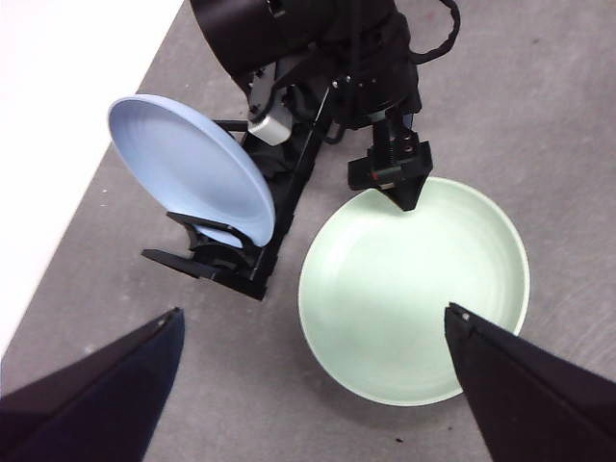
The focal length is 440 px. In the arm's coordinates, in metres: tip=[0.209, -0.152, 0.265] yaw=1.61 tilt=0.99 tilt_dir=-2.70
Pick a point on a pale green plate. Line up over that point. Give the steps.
Pale green plate: at (414, 290)
Going straight down, the gripper lands at: (497, 415)
Gap right in the picture ≈ -0.045 m
Gap up in the picture ≈ 0.104 m
Picture right, in the arm's axes = (cos(yaw), sin(yaw)) = (cos(1.61), sin(1.61)) = (-0.039, 0.999)
Picture up, in the arm's axes = (-sin(yaw), cos(yaw)) = (-0.999, -0.039)
Move = gap right · picture right + gap up · picture up = -0.045 · (-0.039, 0.999) + 0.104 · (-0.999, -0.039) = (-0.102, -0.049) m
Target = tip + move = (0.209, -0.152) + (-0.102, -0.049) = (0.107, -0.201) m
Distance to move = √((-0.102)² + (-0.049)²) = 0.113 m
Lined up already (within 0.02 m)? 0.113 ≥ 0.02, so no
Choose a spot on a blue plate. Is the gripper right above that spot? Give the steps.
Blue plate: at (184, 168)
Going straight down, the gripper lands at: (497, 415)
Gap right in the picture ≈ -0.244 m
Gap up in the picture ≈ 0.251 m
Picture right, in the arm's axes = (cos(yaw), sin(yaw)) = (cos(1.61), sin(1.61)) = (-0.039, 0.999)
Picture up, in the arm's axes = (-sin(yaw), cos(yaw)) = (-0.999, -0.039)
Move = gap right · picture right + gap up · picture up = -0.244 · (-0.039, 0.999) + 0.251 · (-0.999, -0.039) = (-0.241, -0.254) m
Target = tip + move = (0.209, -0.152) + (-0.241, -0.254) = (-0.032, -0.406) m
Distance to move = √((-0.241)² + (-0.254)²) = 0.350 m
Lined up (within 0.02 m)? 0.350 ≥ 0.02, so no
